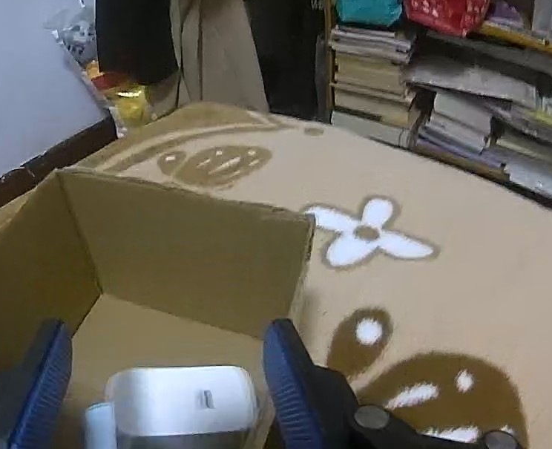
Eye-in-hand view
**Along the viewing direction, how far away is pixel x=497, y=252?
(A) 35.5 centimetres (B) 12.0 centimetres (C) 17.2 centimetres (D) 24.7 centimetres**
(A)

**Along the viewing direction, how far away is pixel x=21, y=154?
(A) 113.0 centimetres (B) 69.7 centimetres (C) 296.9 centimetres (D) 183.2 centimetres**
(A)

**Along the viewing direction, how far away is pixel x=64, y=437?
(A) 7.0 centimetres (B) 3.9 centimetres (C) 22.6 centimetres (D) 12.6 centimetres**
(C)

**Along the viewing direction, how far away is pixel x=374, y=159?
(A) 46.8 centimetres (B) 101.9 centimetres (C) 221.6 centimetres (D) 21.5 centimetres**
(A)

